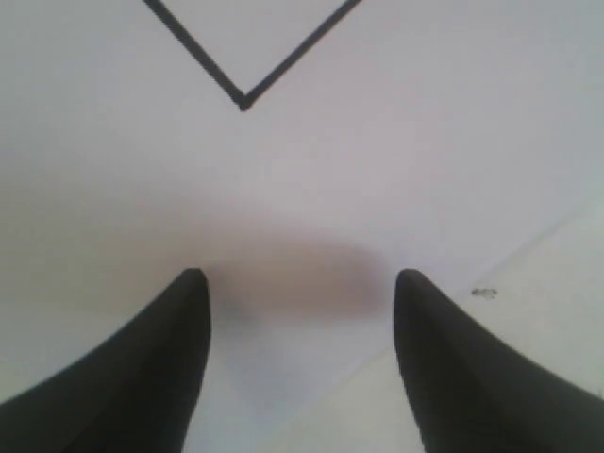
(1) Tell me the distance from the viewpoint to the point at (274, 336). Roughly is fine. Reply in plain English.
Solution: The point at (274, 336) lies at roughly 14 centimetres from the camera.
(2) Tell me the distance from the viewpoint to the point at (116, 294). Roughly is fine. Reply in plain English.
Solution: The point at (116, 294) lies at roughly 14 centimetres from the camera.
(3) Tell me the distance from the viewpoint to the point at (271, 193). Roughly is fine. Reply in plain English.
Solution: The point at (271, 193) lies at roughly 13 centimetres from the camera.
(4) Tell me the distance from the viewpoint to the point at (399, 248). Roughly is fine. Reply in plain English.
Solution: The point at (399, 248) lies at roughly 14 centimetres from the camera.
(5) Tell me the distance from the viewpoint to the point at (377, 46). Roughly is fine. Reply in plain English.
Solution: The point at (377, 46) lies at roughly 13 centimetres from the camera.
(6) Tell me the distance from the viewpoint to the point at (287, 201). Roughly is fine. Reply in plain English.
Solution: The point at (287, 201) lies at roughly 14 centimetres from the camera.
(7) Please report the distance between the lens and the point at (490, 110). Roughly is fine. Reply in plain English.
Solution: From the viewpoint of this photo, the point at (490, 110) is 13 centimetres away.
